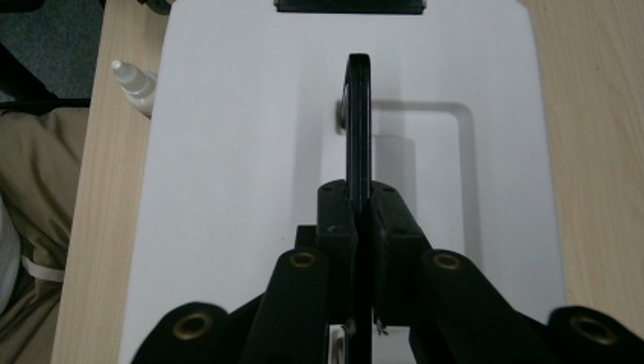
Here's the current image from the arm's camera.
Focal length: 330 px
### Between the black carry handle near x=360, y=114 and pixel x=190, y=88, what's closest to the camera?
black carry handle near x=360, y=114

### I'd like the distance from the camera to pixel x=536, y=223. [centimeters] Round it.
15

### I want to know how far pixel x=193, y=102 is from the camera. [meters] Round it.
0.16

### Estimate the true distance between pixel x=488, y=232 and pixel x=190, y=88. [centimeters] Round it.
15

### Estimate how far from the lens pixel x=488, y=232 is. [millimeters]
143

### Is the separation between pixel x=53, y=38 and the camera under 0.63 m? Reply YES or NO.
NO

